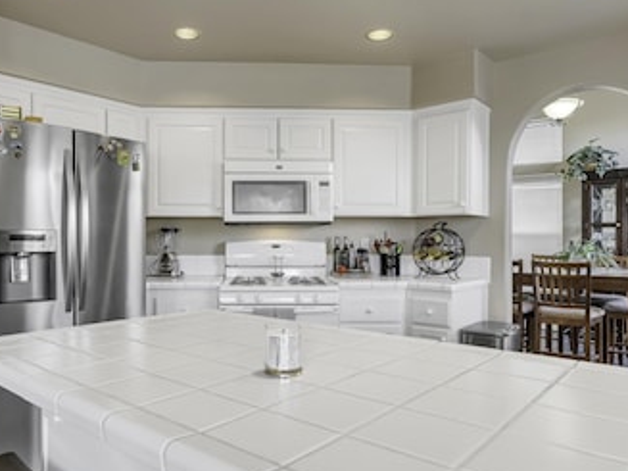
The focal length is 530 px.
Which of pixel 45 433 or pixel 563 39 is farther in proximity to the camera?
pixel 563 39

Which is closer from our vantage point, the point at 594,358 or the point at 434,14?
the point at 434,14

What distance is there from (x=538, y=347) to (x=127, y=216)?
3306 mm

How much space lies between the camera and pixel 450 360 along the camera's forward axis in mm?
1191

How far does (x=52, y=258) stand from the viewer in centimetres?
260

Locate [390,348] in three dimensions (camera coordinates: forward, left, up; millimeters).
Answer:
(1304, -182, -276)

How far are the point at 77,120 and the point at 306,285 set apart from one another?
190cm

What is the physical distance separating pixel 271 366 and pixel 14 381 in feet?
1.76

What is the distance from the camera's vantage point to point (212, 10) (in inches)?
117

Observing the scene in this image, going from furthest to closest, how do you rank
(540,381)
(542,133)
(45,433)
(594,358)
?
(542,133)
(594,358)
(45,433)
(540,381)

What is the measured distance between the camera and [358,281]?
3.78m

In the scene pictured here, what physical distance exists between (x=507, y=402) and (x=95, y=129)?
3.29 m

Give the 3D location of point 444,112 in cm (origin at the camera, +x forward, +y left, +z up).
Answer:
(383, -92, 88)

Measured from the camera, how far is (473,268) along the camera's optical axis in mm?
4006

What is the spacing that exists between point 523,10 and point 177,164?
244 centimetres

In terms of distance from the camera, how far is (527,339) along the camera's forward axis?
4.93 m

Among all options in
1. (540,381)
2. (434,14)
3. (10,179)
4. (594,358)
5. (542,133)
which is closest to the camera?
(540,381)

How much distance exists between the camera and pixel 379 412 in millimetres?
854

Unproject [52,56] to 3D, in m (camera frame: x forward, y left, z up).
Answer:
(3.23, 1.67, 1.14)

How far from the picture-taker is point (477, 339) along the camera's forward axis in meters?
3.61

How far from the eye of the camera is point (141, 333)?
1458 mm

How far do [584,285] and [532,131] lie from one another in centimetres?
402
